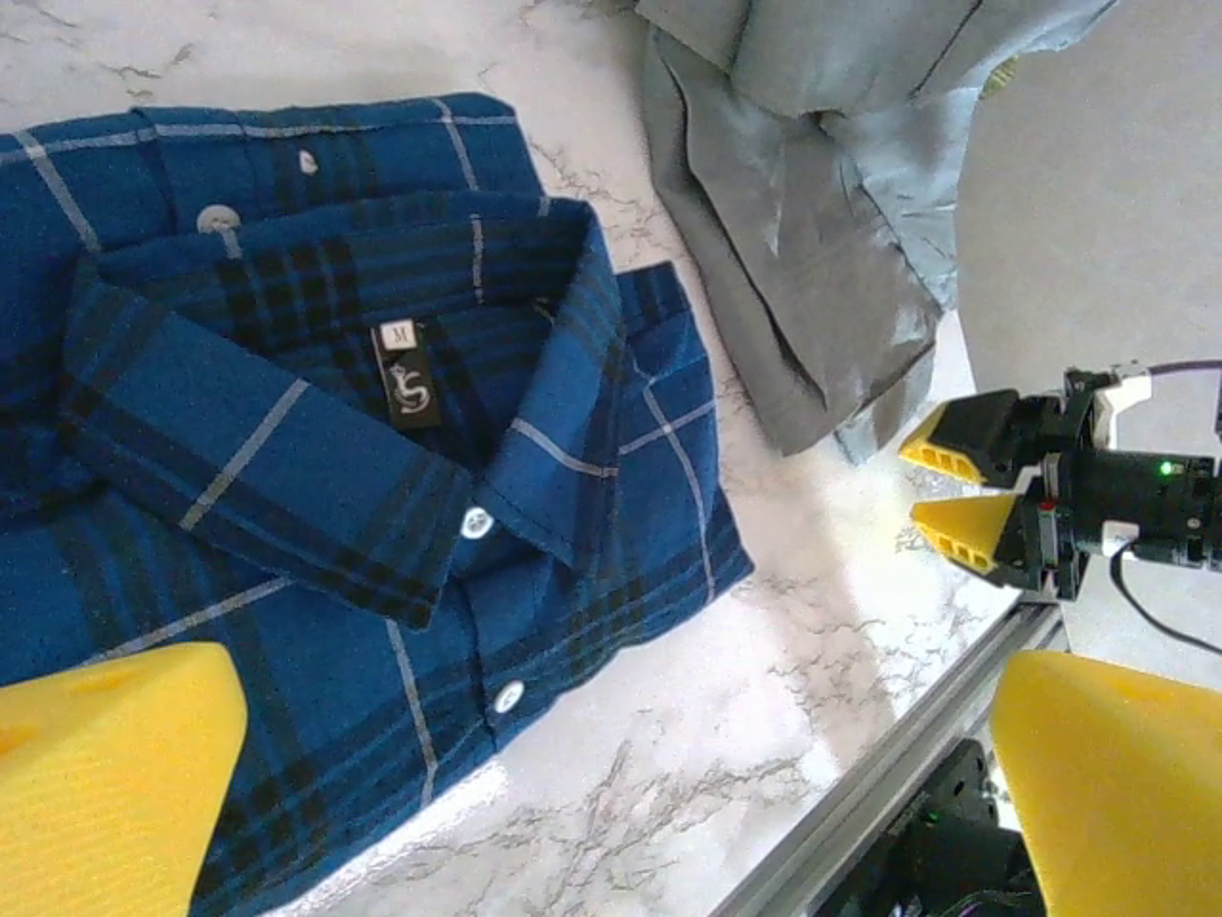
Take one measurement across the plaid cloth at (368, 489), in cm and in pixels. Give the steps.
Actual size ≈ 22.7 cm
Endpoints: (352, 108), (384, 833)
Size in pixels = √((384 − 352)² + (833 − 108)²) = 726 px
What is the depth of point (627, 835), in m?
0.324
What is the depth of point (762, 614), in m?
0.402
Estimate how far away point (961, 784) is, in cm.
50.4
